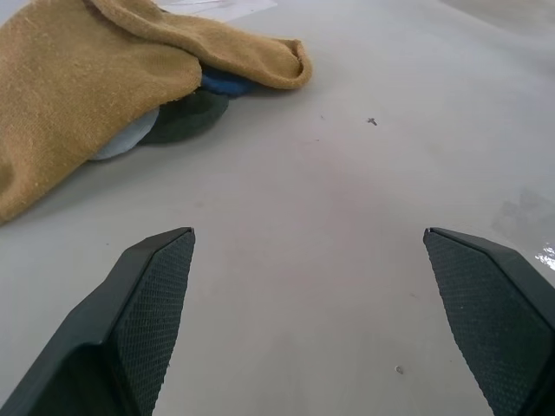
Depth comparison of the spot at (129, 18) and the spot at (291, 124): the farther is the spot at (291, 124).
Depth comparison of the spot at (270, 234) and the spot at (335, 105): the farther is the spot at (335, 105).
Depth comparison of the spot at (235, 57) and the socks at (105, 77): the farther is the spot at (235, 57).
